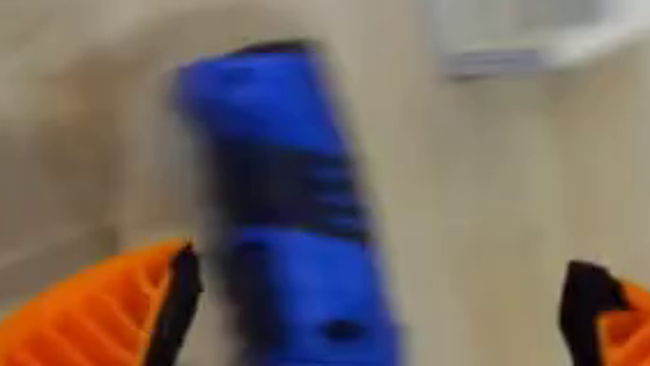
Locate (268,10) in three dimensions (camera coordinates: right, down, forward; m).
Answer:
(-0.018, -0.055, 0.272)

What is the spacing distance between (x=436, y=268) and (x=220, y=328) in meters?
0.10

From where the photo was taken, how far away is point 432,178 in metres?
0.33

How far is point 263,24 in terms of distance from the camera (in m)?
0.27

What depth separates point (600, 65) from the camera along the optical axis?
383mm

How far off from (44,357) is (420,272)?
18.1 cm

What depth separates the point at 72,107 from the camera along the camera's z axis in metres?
0.24

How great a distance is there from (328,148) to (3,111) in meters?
0.09

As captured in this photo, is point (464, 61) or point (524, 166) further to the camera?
point (524, 166)

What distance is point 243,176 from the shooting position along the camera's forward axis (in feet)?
0.80

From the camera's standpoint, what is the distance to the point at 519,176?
0.36m

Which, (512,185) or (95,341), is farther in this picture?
(512,185)

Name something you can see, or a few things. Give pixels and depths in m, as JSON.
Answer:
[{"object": "blue screwdriver", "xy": [305, 362], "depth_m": 0.254}]

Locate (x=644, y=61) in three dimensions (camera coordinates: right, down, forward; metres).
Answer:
(0.153, -0.059, 0.403)

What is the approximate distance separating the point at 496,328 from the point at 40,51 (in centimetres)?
21.9

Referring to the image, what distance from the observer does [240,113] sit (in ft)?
0.77

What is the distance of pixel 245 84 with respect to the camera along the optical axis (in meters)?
0.23
